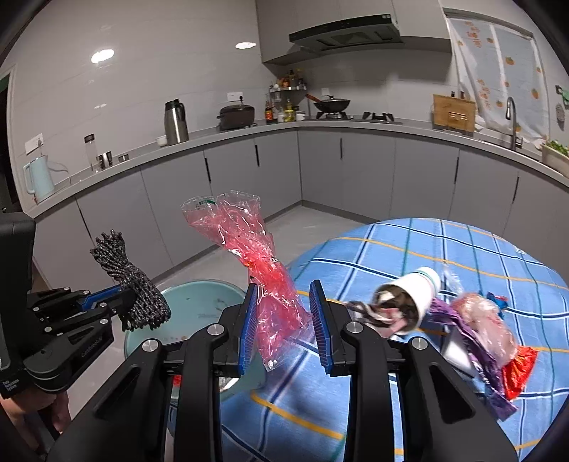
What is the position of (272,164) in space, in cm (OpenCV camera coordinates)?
(-6.7, -52.2, 160.9)

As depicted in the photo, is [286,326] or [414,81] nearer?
[286,326]

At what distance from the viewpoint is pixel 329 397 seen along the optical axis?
0.535 feet

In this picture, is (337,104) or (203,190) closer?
(203,190)

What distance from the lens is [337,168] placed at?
1.587 metres

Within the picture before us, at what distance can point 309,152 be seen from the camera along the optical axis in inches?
66.72

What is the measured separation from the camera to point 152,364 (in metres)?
0.053

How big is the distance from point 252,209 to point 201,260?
1.396m

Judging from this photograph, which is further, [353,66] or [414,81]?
[353,66]

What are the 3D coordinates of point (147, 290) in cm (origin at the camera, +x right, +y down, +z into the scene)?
(-14.1, 6.0, 19.5)

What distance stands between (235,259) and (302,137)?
1.093 m

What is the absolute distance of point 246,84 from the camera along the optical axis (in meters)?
1.768

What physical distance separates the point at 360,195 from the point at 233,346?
5.366ft

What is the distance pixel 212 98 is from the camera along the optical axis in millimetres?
1596

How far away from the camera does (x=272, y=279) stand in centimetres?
13.0

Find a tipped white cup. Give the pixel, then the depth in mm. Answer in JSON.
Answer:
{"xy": [412, 295], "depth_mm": 199}

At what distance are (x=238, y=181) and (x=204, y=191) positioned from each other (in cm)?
26.0

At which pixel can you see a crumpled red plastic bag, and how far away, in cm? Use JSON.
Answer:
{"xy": [263, 269], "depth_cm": 13.6}

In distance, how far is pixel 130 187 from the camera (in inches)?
36.53

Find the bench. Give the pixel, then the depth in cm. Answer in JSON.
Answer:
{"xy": [462, 255], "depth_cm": 31.5}

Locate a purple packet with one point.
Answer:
[474,353]

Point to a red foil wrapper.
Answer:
(519, 370)
